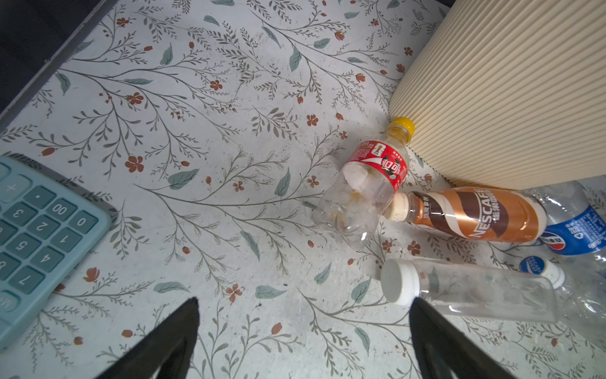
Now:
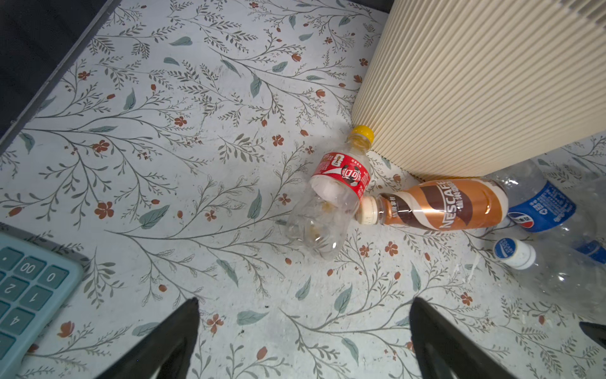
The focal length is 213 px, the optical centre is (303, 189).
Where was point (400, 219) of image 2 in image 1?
[430, 221]
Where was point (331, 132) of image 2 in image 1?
[367, 120]
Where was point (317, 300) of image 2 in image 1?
[335, 286]
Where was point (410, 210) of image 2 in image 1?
[442, 214]
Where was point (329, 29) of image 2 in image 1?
[376, 10]
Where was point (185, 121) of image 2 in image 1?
[220, 86]
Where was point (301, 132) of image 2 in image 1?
[336, 115]
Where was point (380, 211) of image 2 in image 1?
[410, 210]
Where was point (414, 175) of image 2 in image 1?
[446, 178]
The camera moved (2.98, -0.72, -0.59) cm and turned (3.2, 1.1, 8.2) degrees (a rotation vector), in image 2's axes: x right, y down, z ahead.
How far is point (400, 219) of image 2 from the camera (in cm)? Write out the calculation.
In image 1: (430, 221)
Lens distortion: small
With the camera's turn undone = (430, 221) rotated by (-3.2, -1.1, -8.2) degrees = (430, 215)
Parallax in x = 430 - 400 = 30 px
Pixels from centre = 430 - 303 = 127 px
Depth = (focal length × move right - pixels from centre × move ahead) / parallax = (213 × 2.98 - 127 × (-0.59)) / 30 = (634.74 - (-74.93)) / 30 = 709.67 / 30 = 23.7 cm
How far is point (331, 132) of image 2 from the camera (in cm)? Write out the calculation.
In image 1: (367, 120)
Lens distortion: small
With the camera's turn undone = (367, 120) rotated by (-3.2, -1.1, -8.2) degrees = (352, 125)
Parallax in x = 352 - 331 = 21 px
Pixels from centre = 352 - 303 = 49 px
Depth = (focal length × move right - pixels from centre × move ahead) / parallax = (213 × 2.98 - 49 × (-0.59)) / 21 = (634.74 - (-28.91)) / 21 = 663.65 / 21 = 31.6 cm
